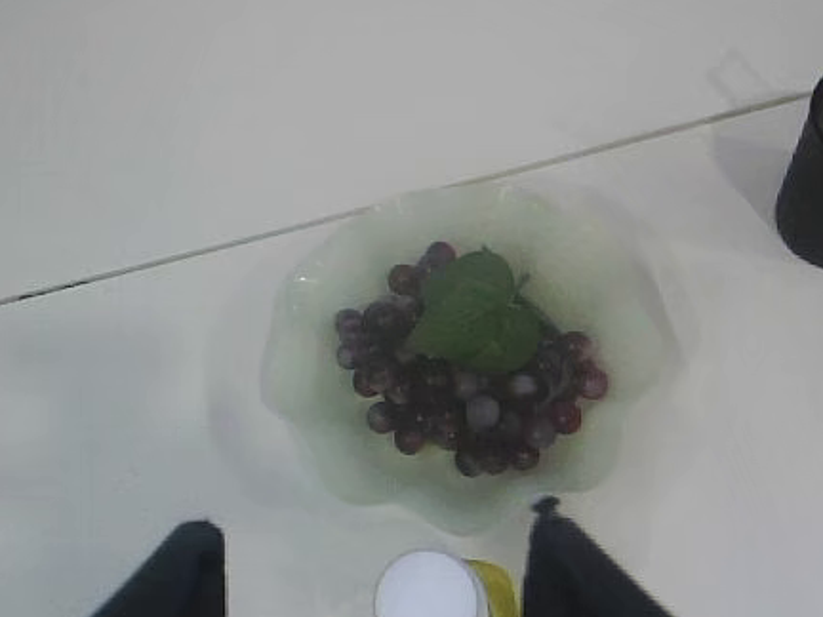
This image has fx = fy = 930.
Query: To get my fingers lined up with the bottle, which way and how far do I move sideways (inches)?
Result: 1.1in to the right
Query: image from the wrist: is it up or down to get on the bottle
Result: down
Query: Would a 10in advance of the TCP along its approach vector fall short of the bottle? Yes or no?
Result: no
